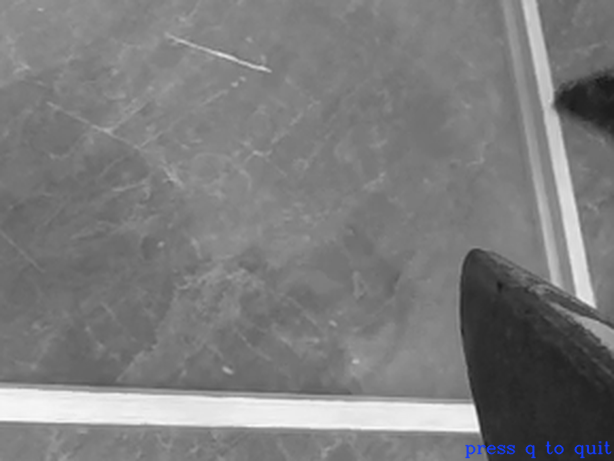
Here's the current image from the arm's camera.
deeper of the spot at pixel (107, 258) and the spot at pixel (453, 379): The spot at pixel (453, 379)
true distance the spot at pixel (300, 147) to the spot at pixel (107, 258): 14.4 centimetres
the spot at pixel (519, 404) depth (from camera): 12.5 centimetres
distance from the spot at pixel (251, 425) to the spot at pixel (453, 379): 13.7 centimetres
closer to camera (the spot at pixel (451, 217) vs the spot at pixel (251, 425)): The spot at pixel (251, 425)
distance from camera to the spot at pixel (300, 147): 55.4 centimetres
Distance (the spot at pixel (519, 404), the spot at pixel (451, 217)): 47.6 centimetres
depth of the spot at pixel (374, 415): 50.0 centimetres
